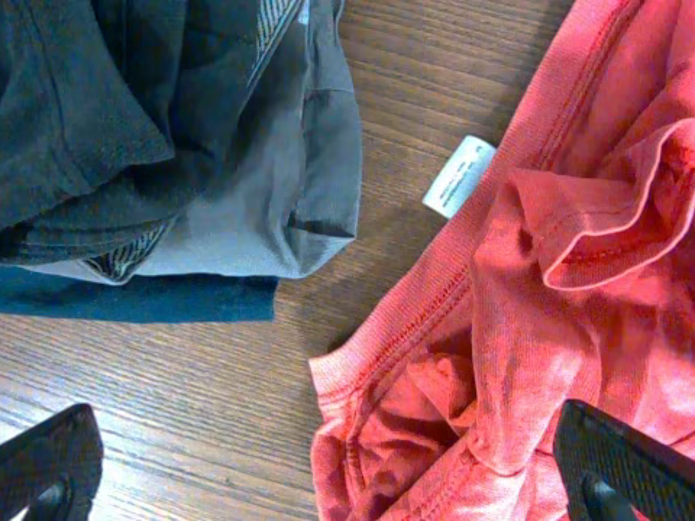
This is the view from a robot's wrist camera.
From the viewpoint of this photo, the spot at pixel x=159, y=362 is 19.8 cm away.
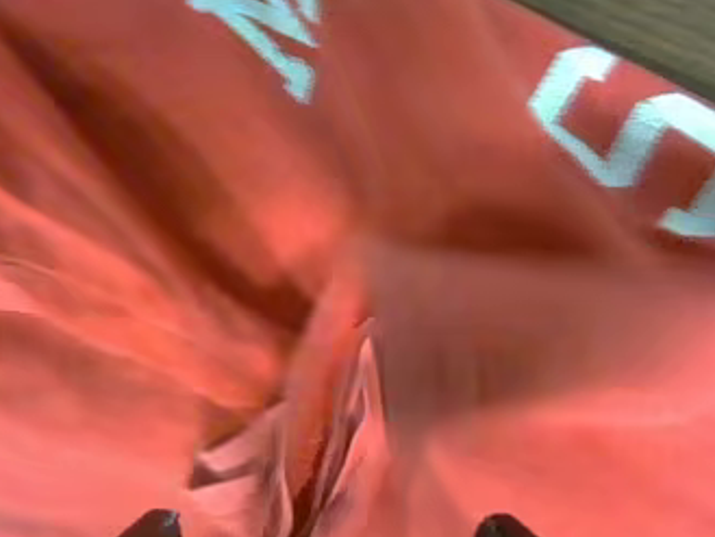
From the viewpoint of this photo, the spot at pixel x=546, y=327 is 15.7 cm away.
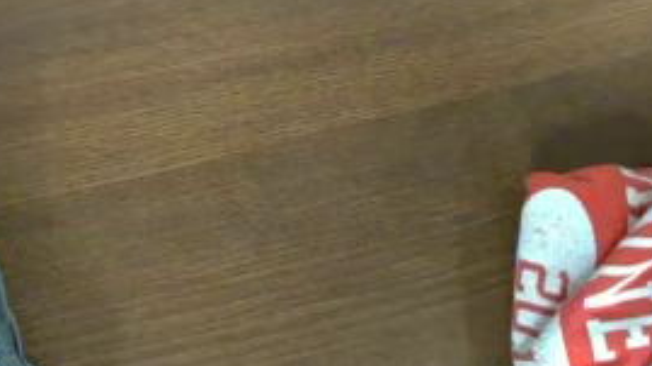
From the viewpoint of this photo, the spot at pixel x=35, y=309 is 38.0 cm away.
